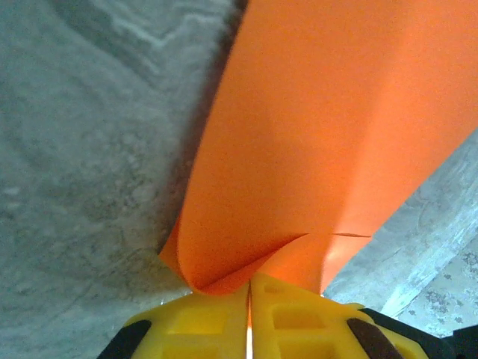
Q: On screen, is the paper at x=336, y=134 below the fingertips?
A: no
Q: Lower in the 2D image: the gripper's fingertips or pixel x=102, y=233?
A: the gripper's fingertips
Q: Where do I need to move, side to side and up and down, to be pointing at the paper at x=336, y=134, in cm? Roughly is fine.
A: right: 2 and up: 5
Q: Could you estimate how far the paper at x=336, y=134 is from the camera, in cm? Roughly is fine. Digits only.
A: 7
